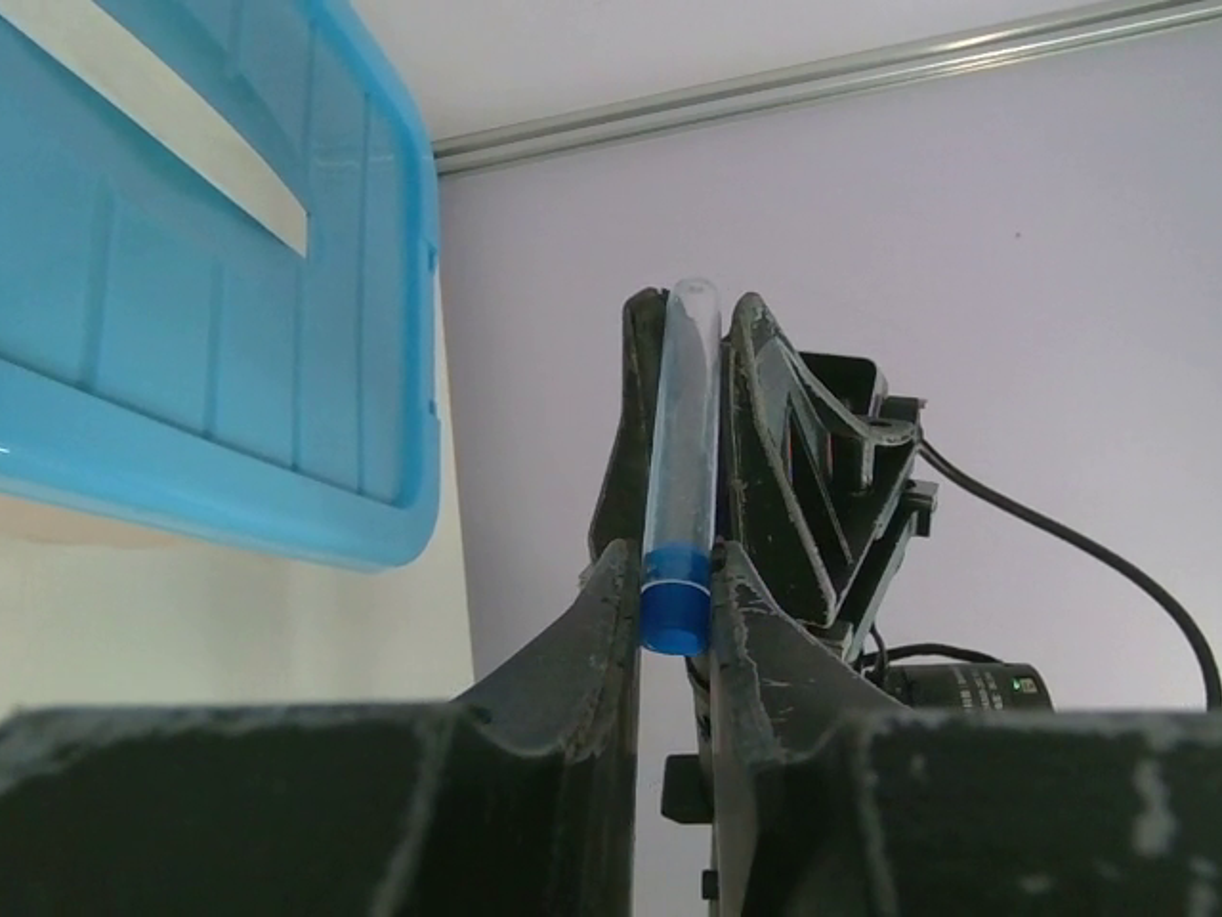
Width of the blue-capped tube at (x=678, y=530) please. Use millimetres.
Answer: I'd estimate 12 mm.
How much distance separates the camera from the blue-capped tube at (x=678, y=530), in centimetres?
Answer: Its depth is about 14.1 cm.
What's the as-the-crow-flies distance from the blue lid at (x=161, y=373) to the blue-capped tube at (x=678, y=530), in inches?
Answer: The distance is about 6.5 in.
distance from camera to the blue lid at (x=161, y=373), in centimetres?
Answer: Depth: 22.1 cm.
